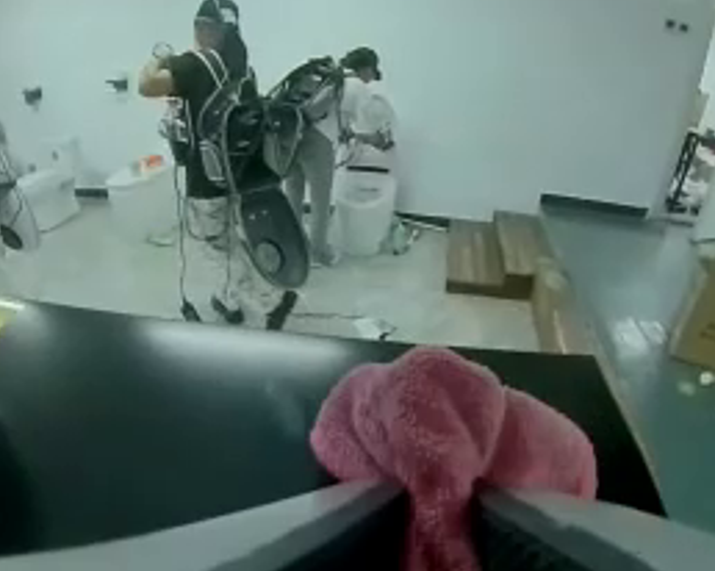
- When you look at this photo, can you tell me which of the two, pixel <511, 212> or pixel <325, 170>, is positioned farther away from the camera that took it?
- It would be pixel <511, 212>.
- How much farther into the scene does pixel <117, 37> lie than the cloth @ <433, 467> in meters?
- It's 2.94 meters farther away.
- Check whether pixel <552, 214> lies at a greater depth than pixel <680, 336>. (yes/no)
- yes
- depth of pixel <466, 228>
(in meters)
- Pixel <466, 228> sits about 3.17 meters away.
- How far into the scene is pixel <142, 12>, counting from the camera in meters?
- Depth: 2.90 meters.
- Please compute the straight-line distance between the cloth @ <433, 467> and pixel <511, 212>. (in meters)
- Approximately 3.38 meters.
- How far are pixel <325, 170> and pixel <117, 37> from each other in meters?
- About 2.37 meters.
